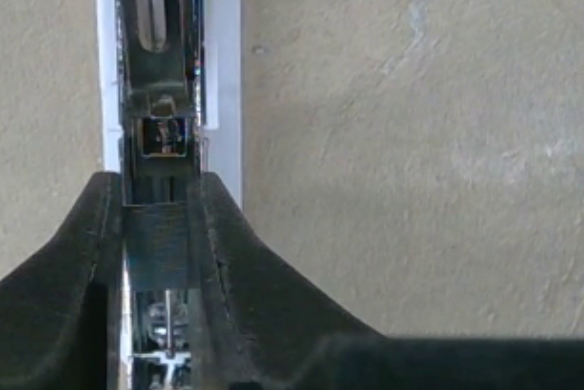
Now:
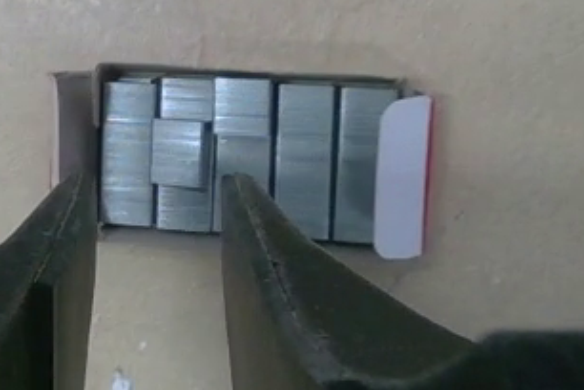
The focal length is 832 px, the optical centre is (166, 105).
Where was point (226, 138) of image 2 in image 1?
out of view
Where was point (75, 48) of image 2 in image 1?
out of view
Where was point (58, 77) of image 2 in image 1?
out of view
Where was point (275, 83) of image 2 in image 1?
out of view
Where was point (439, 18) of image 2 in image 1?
out of view
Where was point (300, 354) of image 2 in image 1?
on the gripper
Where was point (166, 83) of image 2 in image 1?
out of view
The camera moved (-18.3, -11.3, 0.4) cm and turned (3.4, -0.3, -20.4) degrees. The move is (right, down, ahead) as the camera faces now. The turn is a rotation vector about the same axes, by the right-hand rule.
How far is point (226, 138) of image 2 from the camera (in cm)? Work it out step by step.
Match in image 1: out of view, so can't triangulate
Depth ≈ 18.5 cm
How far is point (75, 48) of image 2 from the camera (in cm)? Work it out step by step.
Match in image 1: out of view, so can't triangulate
Depth ≈ 19.7 cm
